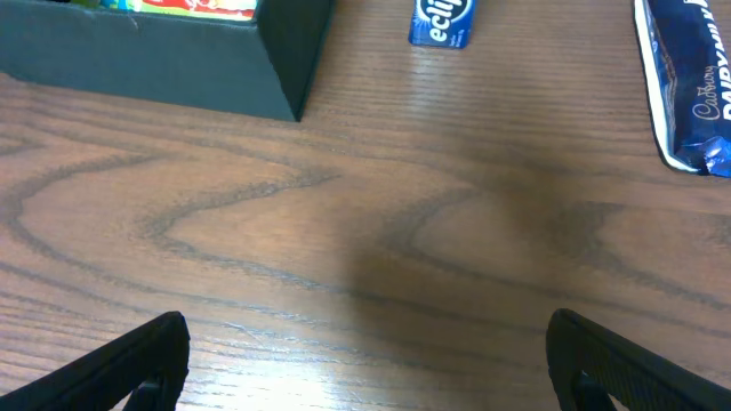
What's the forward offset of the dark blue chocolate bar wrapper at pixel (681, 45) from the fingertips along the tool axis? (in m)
Measured along the approach axis, the fingertips are short of the dark blue chocolate bar wrapper at pixel (681, 45) by 0.161 meters.
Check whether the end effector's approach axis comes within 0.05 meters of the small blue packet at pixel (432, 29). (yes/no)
no
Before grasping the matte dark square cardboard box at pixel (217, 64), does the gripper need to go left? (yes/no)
yes
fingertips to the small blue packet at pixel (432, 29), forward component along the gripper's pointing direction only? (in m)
The gripper's remaining advance to be level with the small blue packet at pixel (432, 29) is 0.184 meters.
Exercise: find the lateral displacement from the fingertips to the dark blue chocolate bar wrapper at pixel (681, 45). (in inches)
The lateral offset of the dark blue chocolate bar wrapper at pixel (681, 45) from the gripper fingertips is 7.2 inches right.
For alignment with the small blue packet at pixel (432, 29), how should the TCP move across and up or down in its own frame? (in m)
The alignment correction needed for the small blue packet at pixel (432, 29) in gripper coordinates is 0.043 meters right and 0.075 meters up.
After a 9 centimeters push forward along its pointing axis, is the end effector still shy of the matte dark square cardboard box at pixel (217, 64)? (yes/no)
yes
